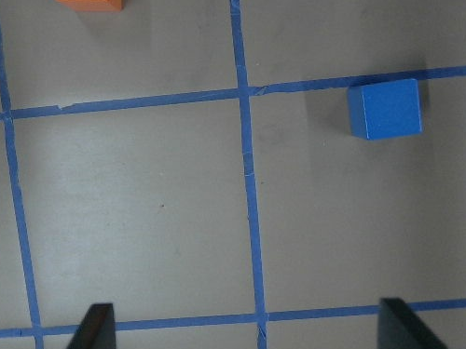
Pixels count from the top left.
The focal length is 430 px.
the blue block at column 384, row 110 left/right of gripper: right
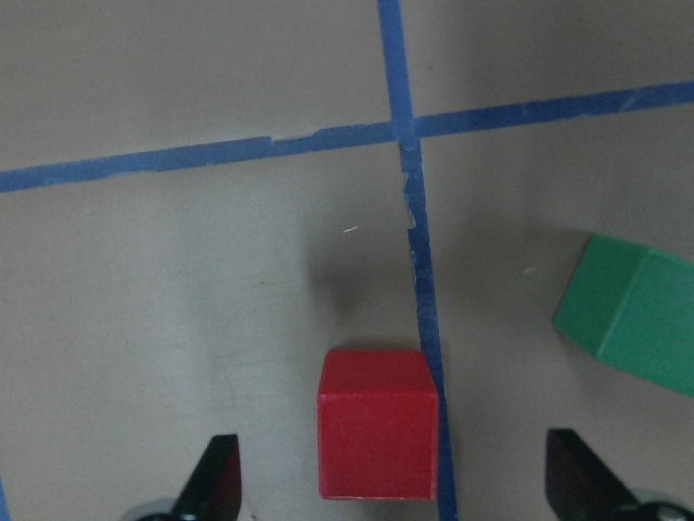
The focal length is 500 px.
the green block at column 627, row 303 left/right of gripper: right
